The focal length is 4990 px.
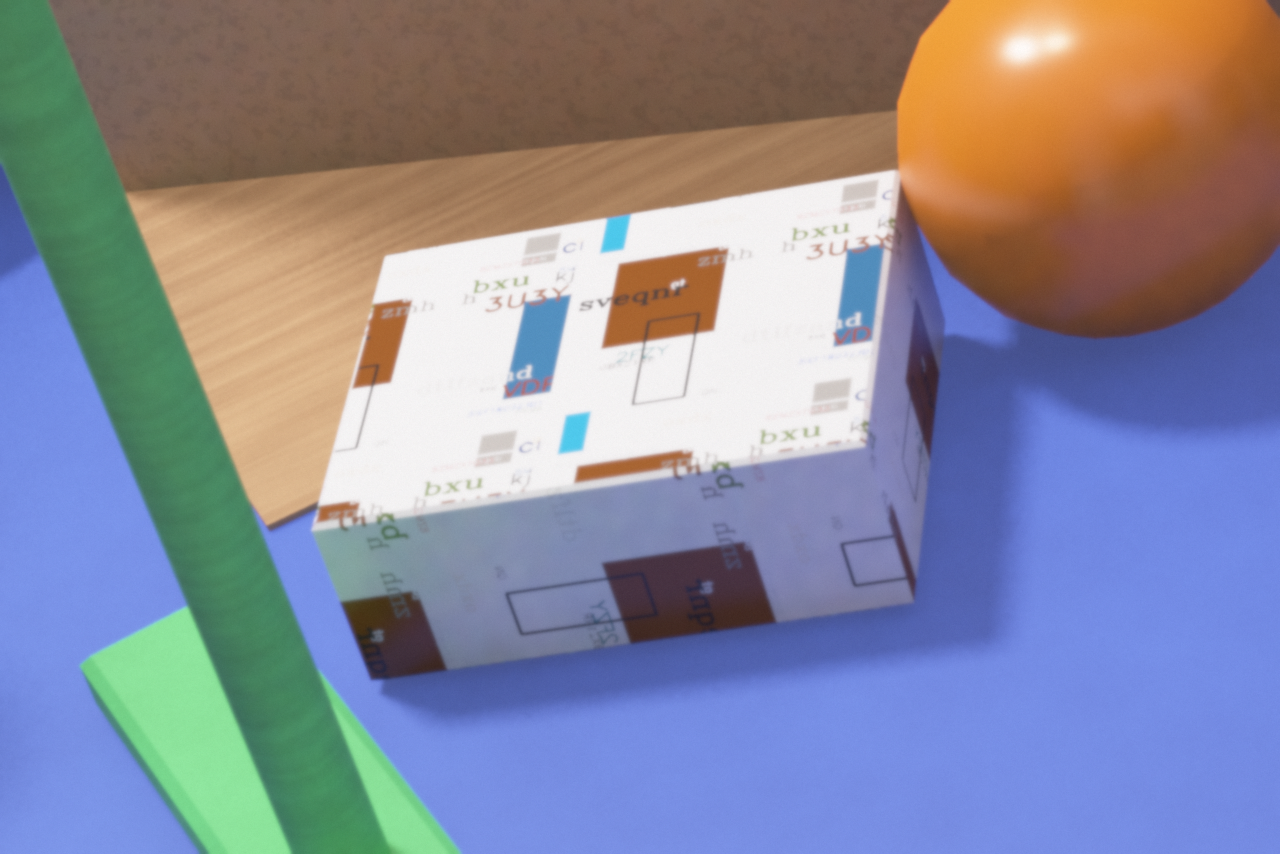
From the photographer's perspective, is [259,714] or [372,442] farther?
[372,442]

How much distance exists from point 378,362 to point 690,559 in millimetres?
68

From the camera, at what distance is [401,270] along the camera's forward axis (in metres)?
0.807

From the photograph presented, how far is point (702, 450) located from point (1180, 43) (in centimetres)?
9.7

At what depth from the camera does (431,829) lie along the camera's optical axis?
724 millimetres

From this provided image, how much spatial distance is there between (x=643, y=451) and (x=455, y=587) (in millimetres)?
37

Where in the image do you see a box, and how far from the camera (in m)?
(637, 430), 0.753 m

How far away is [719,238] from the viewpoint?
78.9cm

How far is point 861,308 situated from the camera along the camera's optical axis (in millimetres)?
762

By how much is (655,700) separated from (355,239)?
0.157m

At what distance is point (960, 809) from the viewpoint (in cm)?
71.3

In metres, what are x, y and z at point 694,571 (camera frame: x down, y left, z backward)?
(0.022, -0.008, -0.753)

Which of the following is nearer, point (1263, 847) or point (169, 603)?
point (1263, 847)

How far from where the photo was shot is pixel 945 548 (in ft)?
2.506

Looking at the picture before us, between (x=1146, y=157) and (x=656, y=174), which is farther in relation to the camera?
(x=656, y=174)

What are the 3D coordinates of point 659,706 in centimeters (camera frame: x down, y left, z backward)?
(4.2, -0.3, -75.2)

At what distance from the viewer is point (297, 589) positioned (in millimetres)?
802

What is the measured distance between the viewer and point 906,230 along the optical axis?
0.789m
